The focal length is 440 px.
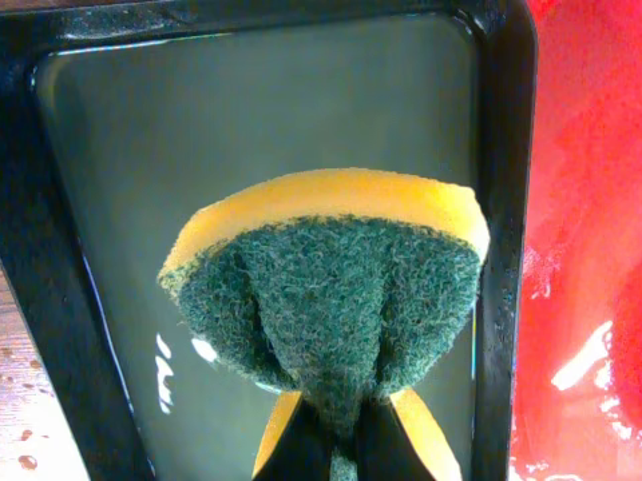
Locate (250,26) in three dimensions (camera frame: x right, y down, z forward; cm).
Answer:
(-2.6, -7.9, 16.2)

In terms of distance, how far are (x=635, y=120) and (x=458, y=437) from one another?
6.75 inches

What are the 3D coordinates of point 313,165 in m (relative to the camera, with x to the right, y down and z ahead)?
(-0.003, -0.031, 0.181)

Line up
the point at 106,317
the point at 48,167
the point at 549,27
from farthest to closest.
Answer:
the point at 106,317 → the point at 48,167 → the point at 549,27

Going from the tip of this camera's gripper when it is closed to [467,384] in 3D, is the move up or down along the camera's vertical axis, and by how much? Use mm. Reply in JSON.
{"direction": "down", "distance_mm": 38}

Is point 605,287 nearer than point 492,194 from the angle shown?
No

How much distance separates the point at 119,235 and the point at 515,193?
0.166 meters

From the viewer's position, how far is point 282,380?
82 mm

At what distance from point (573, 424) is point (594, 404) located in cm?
1.6

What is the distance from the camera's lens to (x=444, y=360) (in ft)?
0.679

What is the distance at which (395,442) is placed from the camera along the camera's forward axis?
0.210 ft

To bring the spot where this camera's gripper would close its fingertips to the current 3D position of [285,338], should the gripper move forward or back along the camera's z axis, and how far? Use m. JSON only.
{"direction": "back", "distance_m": 0.020}

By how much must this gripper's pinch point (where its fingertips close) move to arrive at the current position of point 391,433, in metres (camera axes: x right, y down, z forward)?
(0.006, -0.004, -0.028)

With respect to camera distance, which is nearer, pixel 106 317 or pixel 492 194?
pixel 492 194

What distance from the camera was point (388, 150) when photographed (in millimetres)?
176

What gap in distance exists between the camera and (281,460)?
6.1 centimetres

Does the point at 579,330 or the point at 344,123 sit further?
the point at 579,330

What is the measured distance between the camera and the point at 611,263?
186 millimetres

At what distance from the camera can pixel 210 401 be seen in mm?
228

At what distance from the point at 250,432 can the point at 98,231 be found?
0.128 meters

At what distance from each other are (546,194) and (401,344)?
0.135 meters

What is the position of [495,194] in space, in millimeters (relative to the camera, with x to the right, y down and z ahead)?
(69, -18, 166)

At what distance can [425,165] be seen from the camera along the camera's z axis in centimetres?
17.6

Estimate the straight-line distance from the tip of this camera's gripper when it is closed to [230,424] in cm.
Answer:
16.1

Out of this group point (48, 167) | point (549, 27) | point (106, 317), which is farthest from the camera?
point (106, 317)

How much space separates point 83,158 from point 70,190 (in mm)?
16

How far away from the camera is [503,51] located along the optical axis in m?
0.143
